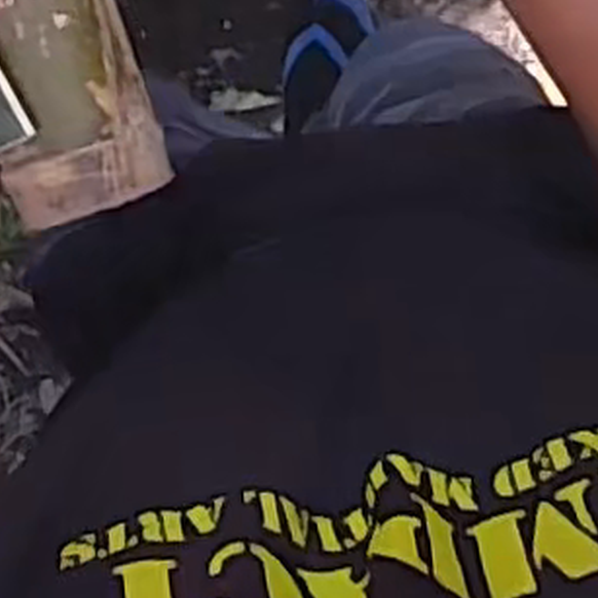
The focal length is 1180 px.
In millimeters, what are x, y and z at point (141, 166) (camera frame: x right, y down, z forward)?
(-68, -57, 502)

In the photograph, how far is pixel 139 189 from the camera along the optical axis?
503 mm

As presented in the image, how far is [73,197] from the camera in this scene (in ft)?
1.622

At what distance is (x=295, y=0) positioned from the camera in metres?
1.393

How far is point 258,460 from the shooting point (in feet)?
1.123

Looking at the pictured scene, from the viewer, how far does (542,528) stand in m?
0.305

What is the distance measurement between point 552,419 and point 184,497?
0.104 m

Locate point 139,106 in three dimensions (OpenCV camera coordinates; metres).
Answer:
(-0.070, -0.085, 0.509)

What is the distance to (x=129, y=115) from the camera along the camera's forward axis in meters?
0.502

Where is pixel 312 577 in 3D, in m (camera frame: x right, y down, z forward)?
(0.003, 0.070, 0.315)

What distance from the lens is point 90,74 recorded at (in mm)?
487

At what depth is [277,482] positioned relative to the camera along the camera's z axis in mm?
334

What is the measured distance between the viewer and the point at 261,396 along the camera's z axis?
380mm
